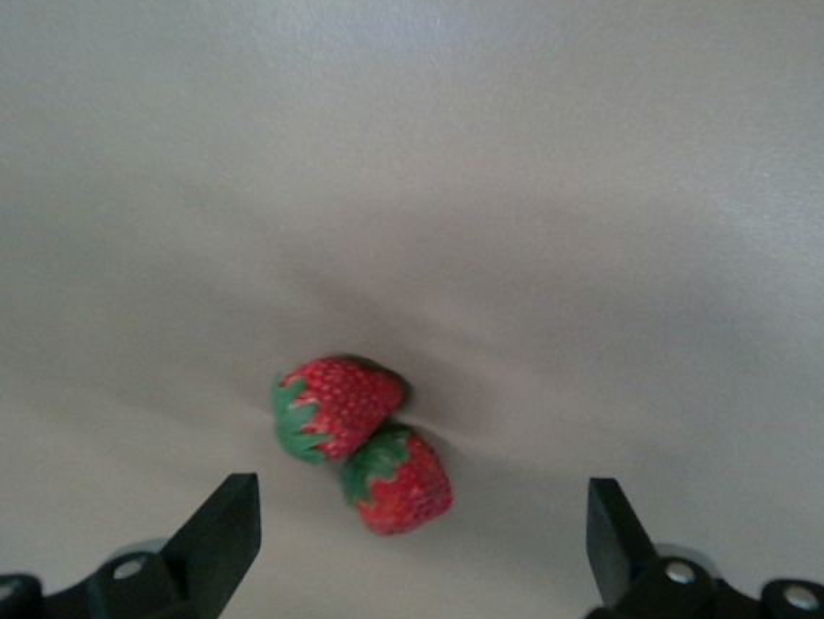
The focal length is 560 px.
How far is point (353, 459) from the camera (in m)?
0.18
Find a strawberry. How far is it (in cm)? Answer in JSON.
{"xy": [393, 479], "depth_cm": 17.0}
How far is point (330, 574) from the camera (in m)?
0.20
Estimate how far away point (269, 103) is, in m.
0.16
